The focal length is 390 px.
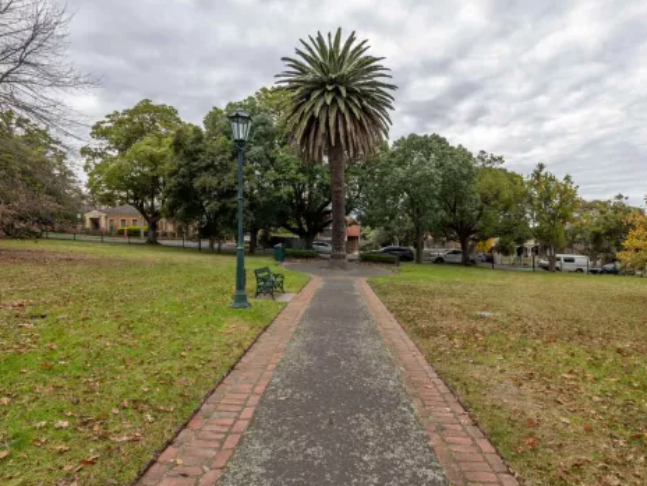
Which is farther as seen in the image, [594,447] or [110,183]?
[110,183]

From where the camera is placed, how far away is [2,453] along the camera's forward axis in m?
3.34

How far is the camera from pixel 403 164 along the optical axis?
31.3 m

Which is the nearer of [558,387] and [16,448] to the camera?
[16,448]

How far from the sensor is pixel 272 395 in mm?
4759

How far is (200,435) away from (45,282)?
1028 centimetres

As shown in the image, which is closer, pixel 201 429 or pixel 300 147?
pixel 201 429

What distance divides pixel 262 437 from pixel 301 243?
42101 millimetres

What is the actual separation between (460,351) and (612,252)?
171 ft

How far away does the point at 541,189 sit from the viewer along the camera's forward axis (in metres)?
32.6

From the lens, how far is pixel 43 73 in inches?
665

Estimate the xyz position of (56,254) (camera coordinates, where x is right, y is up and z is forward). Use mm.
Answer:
(-13657, -619, 20635)

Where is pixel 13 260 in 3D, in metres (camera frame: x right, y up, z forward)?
(-12.66, -0.72, 16.54)

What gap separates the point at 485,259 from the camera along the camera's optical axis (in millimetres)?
43100

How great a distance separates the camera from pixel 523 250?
63.0 meters

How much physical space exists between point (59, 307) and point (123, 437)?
6160 mm

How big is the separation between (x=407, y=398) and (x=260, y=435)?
186 cm

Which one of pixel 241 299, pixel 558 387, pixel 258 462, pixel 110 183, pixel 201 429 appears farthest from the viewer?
pixel 110 183

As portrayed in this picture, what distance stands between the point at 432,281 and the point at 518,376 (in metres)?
13.1

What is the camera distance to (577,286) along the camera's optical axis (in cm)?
1892

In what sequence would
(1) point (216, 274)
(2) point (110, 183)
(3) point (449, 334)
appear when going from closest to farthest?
(3) point (449, 334), (1) point (216, 274), (2) point (110, 183)

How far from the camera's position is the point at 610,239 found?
4302 cm

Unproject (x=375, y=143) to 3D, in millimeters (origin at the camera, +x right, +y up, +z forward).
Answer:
(3276, 6114, 23607)
